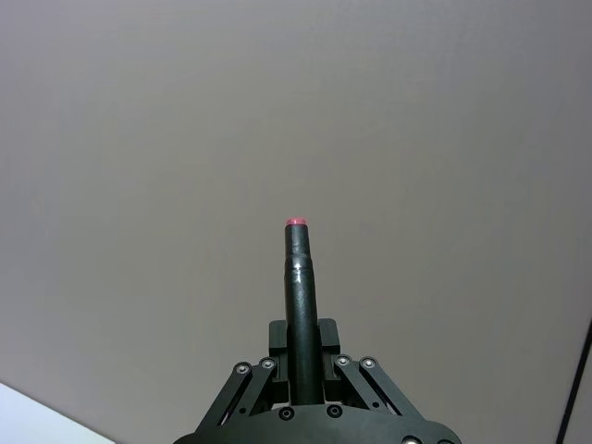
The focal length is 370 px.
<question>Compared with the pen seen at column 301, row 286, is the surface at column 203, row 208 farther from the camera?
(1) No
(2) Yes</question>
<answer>(2) Yes</answer>
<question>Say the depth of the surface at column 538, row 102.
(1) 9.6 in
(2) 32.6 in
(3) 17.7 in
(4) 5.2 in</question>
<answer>(1) 9.6 in</answer>
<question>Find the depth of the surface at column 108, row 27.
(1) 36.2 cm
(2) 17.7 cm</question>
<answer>(1) 36.2 cm</answer>
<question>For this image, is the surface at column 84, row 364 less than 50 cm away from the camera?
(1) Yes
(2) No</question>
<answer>(1) Yes</answer>
